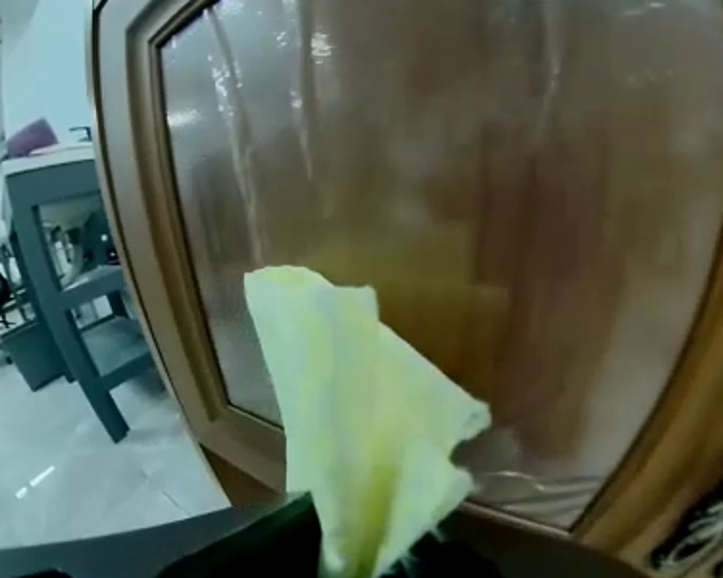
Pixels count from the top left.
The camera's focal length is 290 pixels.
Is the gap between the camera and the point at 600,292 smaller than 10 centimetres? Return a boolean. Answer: True
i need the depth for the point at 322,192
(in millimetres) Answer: ~80 millimetres.
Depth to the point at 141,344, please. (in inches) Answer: ~30.4 inches.
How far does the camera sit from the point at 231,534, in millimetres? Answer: ~51 millimetres.
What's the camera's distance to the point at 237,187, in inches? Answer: ~3.7 inches.
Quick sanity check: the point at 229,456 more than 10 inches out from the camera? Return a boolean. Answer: False
